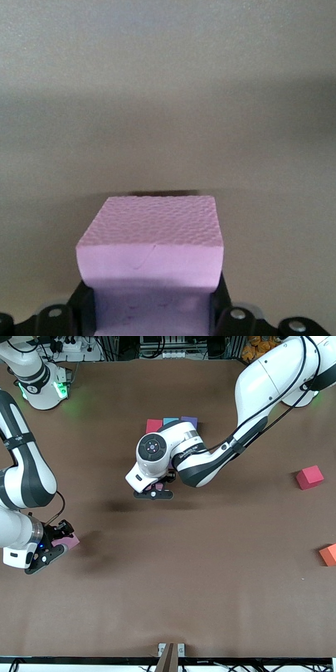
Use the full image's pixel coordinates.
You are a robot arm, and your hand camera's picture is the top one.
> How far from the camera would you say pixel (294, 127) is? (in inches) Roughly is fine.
7 in.
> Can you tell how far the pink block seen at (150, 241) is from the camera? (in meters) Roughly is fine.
0.13 m.
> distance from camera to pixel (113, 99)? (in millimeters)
177 mm.
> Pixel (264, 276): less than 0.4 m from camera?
Yes.
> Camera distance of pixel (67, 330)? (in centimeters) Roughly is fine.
10 cm.
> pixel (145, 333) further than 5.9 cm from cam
Yes.
